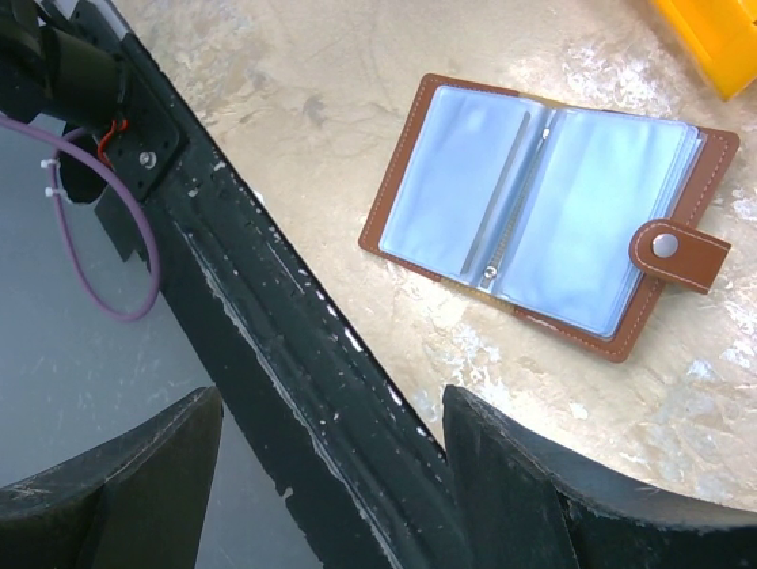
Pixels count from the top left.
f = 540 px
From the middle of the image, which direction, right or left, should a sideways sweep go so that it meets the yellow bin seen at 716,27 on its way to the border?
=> Right.
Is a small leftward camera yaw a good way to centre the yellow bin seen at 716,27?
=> No.
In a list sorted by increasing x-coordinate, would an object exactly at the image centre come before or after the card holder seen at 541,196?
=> Before.
